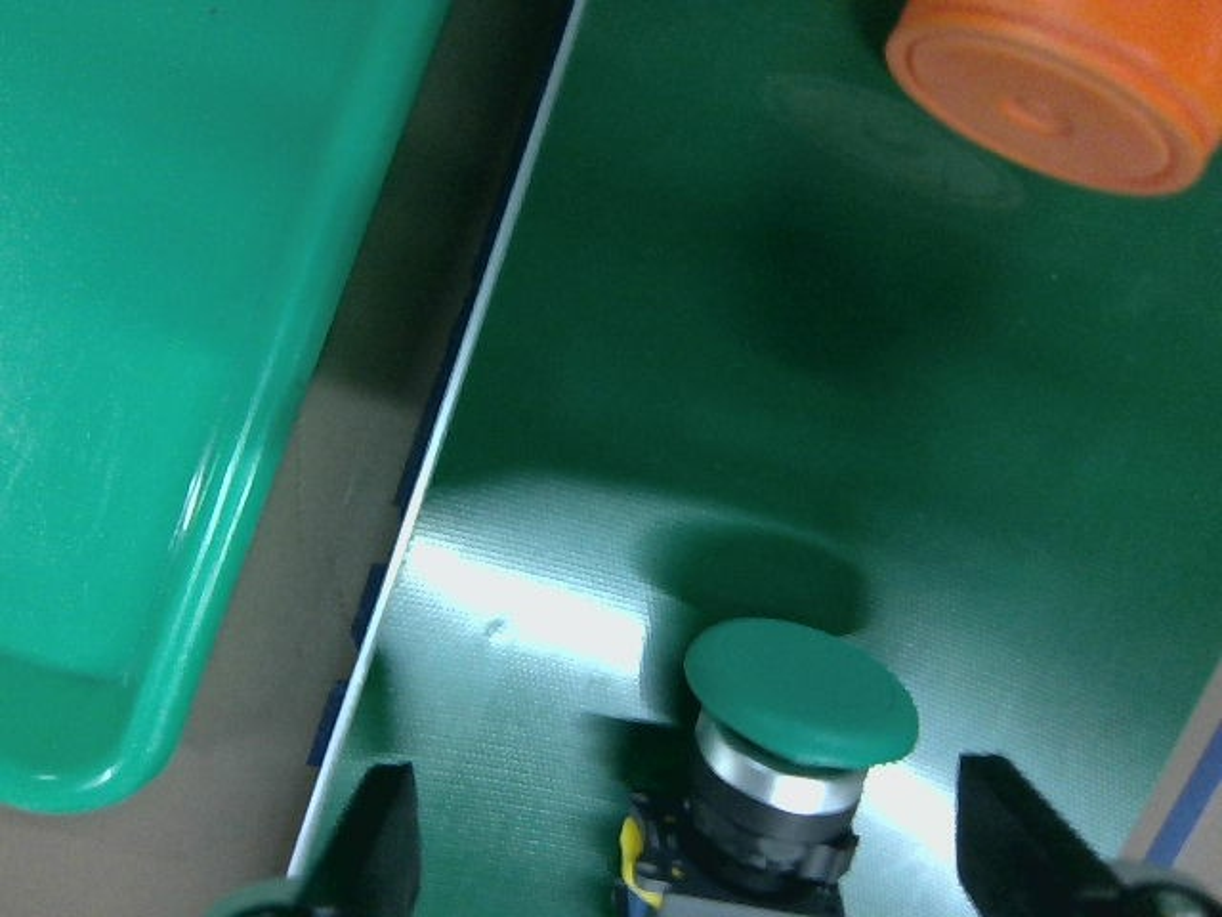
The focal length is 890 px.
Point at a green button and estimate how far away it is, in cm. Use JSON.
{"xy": [799, 692], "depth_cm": 14.3}
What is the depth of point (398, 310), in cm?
20.9
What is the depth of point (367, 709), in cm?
15.9
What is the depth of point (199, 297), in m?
0.20
